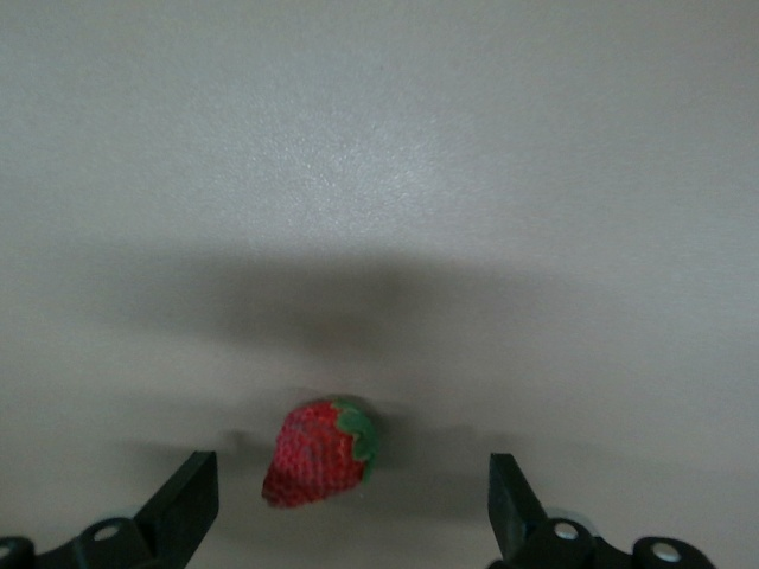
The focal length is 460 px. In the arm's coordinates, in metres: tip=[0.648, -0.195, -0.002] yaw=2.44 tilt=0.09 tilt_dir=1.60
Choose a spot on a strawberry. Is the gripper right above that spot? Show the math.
Strawberry: at (318, 453)
Going straight down, the gripper lands at: (354, 463)
Error right in the image ≈ -0.011 m
Error up in the image ≈ 0.012 m
Image right, in the arm's axes = (cos(yaw), sin(yaw)) = (cos(2.44), sin(2.44)) = (-0.764, 0.645)
Image up, in the arm's axes = (-sin(yaw), cos(yaw)) = (-0.645, -0.764)
Move = error right · image right + error up · image up = -0.011 · (-0.764, 0.645) + 0.012 · (-0.645, -0.764) = (0.001, -0.016) m
Goal = tip + move = (0.648, -0.195) + (0.001, -0.016) = (0.649, -0.211) m
Length of the move = √(0.001² + (-0.016)²) = 0.016 m
Lined up (within 0.02 m)? 0.016 < 0.02, so yes
